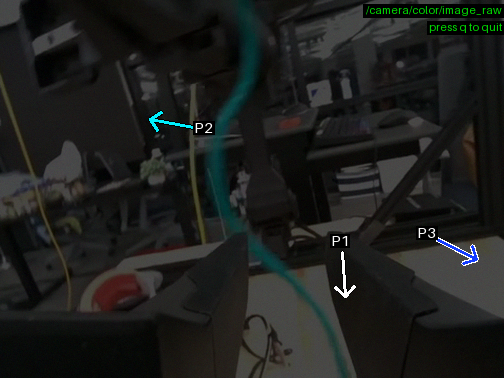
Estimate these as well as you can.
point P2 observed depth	3491 mm.
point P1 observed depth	88 mm.
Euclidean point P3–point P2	3392 mm.
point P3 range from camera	511 mm.
